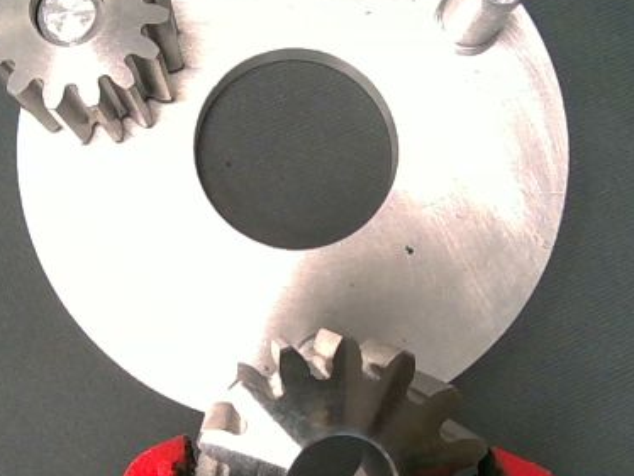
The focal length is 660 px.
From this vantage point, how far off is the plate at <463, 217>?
16.7 cm.
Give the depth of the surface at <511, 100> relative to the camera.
17.1 cm.
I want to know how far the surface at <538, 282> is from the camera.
17.2 cm.
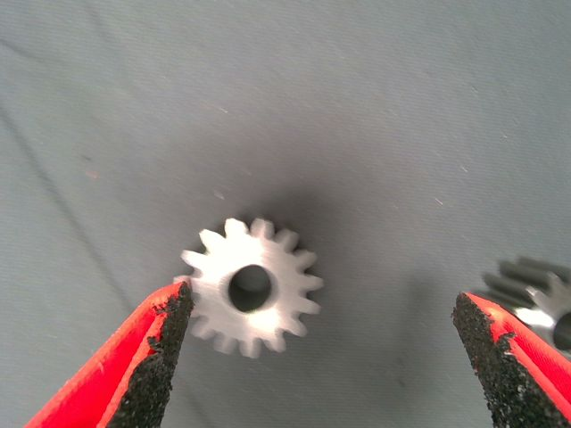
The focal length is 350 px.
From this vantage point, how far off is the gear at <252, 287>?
12.1 cm.
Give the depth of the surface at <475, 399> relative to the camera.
13.9 cm.
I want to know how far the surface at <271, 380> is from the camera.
13.0 cm.
